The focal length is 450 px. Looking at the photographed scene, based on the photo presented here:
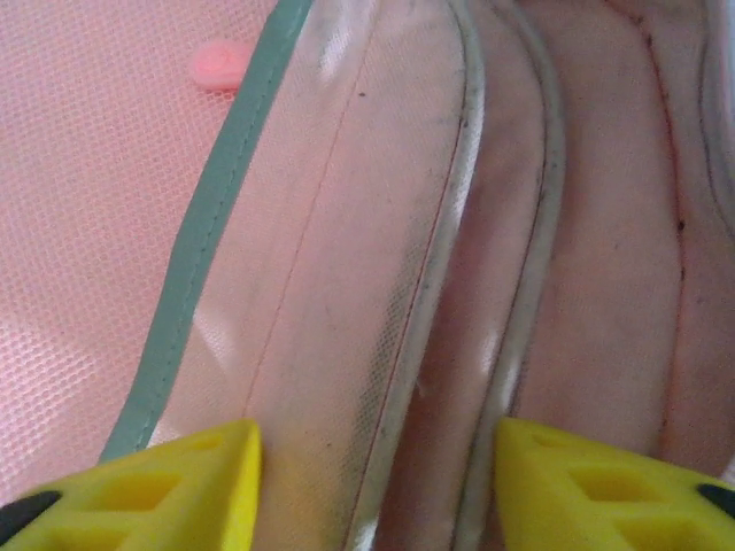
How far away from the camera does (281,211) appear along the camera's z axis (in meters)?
0.099

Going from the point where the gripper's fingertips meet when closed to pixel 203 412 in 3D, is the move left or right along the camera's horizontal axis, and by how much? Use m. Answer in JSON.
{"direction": "left", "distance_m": 0.035}

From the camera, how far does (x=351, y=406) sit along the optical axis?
8.8 centimetres

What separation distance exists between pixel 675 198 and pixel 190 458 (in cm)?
11.2

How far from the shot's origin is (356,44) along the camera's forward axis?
0.350 feet

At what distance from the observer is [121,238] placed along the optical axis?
104mm

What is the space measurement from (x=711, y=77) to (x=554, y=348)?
0.067 m

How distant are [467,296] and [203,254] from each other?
0.057 metres

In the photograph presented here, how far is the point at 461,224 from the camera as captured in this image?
0.097 m

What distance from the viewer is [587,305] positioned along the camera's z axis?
9.6 cm

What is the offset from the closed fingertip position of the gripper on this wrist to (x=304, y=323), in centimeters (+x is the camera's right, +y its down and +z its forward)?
(-1.5, -2.5, 0.1)

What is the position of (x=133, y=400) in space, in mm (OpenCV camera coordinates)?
(-48, 26, 91)

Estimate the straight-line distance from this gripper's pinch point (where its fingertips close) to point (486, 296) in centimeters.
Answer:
3.8

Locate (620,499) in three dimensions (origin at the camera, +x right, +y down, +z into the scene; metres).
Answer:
(0.039, 0.035, 0.070)

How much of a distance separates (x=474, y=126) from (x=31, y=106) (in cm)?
11.3

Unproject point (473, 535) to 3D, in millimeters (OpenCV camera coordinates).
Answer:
(20, 51, 87)

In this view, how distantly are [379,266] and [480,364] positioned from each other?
2.8 cm

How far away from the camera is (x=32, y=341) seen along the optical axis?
0.328ft

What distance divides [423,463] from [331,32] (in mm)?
99

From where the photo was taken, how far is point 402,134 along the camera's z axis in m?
0.100

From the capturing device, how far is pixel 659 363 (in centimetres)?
9.1

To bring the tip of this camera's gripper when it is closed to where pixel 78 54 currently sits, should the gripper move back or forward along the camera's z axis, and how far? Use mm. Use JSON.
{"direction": "forward", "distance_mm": 25}
